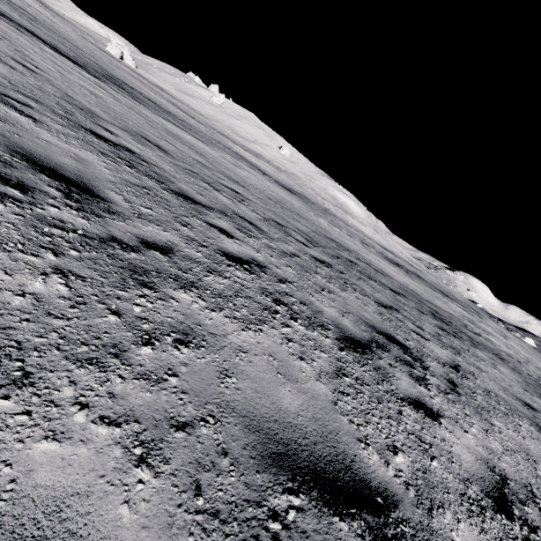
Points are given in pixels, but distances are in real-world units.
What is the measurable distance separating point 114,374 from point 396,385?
3525 millimetres

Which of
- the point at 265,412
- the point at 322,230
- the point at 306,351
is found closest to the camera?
the point at 265,412

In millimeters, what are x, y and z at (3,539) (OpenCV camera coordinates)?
(-878, 883, 940)

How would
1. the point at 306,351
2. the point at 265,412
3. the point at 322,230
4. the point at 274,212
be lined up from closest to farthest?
the point at 265,412 < the point at 306,351 < the point at 274,212 < the point at 322,230

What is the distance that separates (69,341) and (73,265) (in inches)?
31.6

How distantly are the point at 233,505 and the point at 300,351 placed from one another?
1.80 metres

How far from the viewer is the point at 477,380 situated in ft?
22.3

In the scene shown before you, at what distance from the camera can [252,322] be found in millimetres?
3059

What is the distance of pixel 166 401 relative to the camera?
5.60 feet

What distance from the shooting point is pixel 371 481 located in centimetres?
210

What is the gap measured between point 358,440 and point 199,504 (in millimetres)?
1561

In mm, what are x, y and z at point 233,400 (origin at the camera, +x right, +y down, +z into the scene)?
(-265, 917, 2002)

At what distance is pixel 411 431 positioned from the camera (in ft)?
9.97

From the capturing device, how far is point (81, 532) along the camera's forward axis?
105cm

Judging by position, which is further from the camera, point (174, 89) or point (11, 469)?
point (174, 89)

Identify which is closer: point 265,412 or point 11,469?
point 11,469

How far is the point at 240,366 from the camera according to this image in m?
2.34

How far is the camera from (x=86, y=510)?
1.11 meters

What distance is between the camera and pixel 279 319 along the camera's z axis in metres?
3.49

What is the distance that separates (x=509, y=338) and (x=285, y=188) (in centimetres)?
3378

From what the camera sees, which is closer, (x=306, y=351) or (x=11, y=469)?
(x=11, y=469)

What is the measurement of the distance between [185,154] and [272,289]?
8202 millimetres

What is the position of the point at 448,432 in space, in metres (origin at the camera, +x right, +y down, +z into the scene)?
(2.23, 2.03, 3.53)
